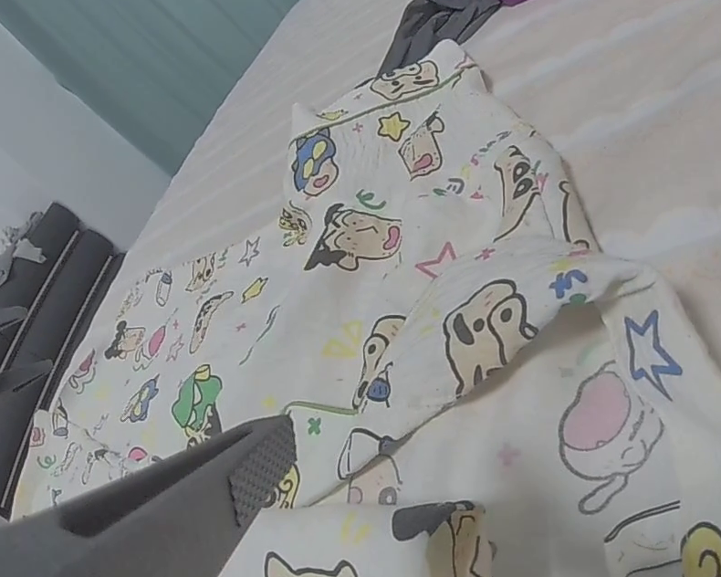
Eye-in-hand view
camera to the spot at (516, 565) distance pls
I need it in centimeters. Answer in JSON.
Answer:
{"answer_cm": 13.0}
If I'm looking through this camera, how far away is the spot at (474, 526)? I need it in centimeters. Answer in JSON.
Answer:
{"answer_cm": 12.2}
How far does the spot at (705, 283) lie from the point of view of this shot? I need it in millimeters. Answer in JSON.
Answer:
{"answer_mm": 126}
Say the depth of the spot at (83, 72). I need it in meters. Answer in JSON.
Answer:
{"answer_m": 1.926}
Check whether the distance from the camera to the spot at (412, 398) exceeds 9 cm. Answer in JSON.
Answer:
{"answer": true}
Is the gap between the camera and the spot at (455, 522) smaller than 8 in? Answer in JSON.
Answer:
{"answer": true}
